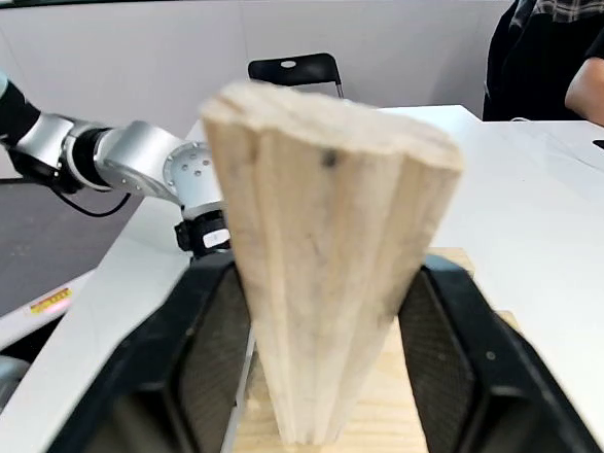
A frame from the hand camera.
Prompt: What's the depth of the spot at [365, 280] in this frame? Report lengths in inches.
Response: 2.8 in

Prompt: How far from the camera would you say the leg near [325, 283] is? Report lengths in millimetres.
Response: 70 mm

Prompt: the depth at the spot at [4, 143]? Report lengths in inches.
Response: 13.2 in

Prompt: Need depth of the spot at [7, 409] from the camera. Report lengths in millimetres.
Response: 248 mm

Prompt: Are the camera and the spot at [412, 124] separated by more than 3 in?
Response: no

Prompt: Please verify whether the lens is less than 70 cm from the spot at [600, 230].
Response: yes

